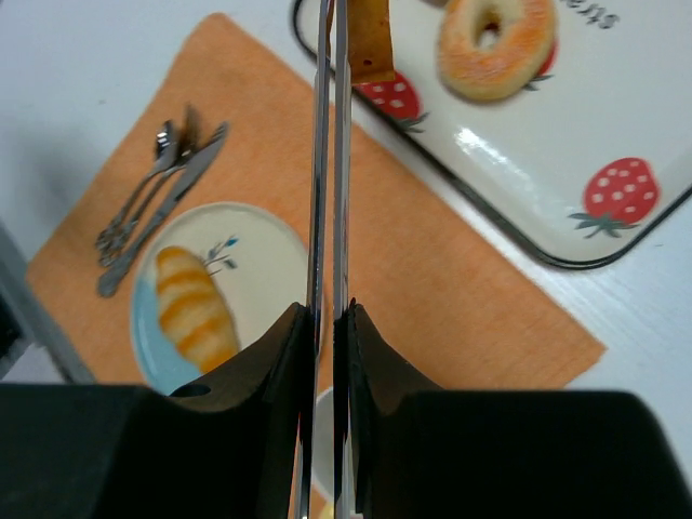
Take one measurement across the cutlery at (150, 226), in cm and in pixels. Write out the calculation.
Actual span ≈ 22.8 cm
Endpoints: (100, 294), (227, 124)
Span in pixels = √((227 − 100)² + (294 − 124)²) = 212 px
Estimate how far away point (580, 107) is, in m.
0.32
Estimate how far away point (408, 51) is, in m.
0.36
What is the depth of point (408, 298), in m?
0.34
